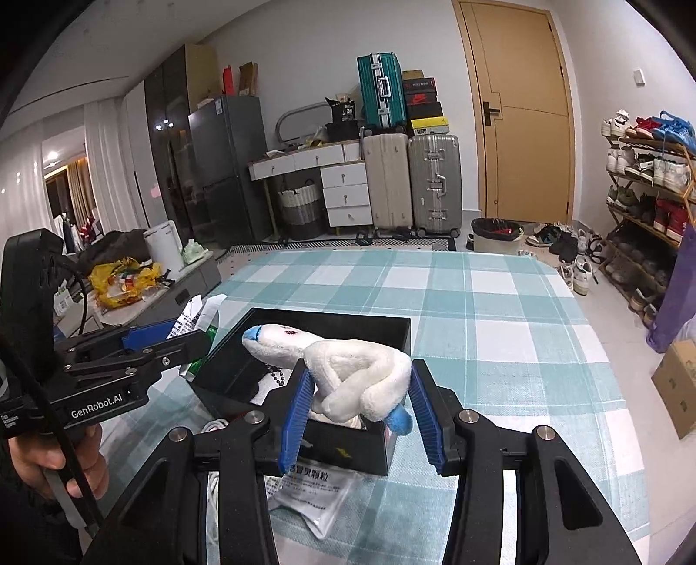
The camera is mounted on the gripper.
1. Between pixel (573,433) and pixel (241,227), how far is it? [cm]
255.0 cm.
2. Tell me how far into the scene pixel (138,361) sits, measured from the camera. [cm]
10.8 cm.
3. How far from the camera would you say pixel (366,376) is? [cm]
10.7 cm.
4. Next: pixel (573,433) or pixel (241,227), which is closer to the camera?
Pixel (573,433).
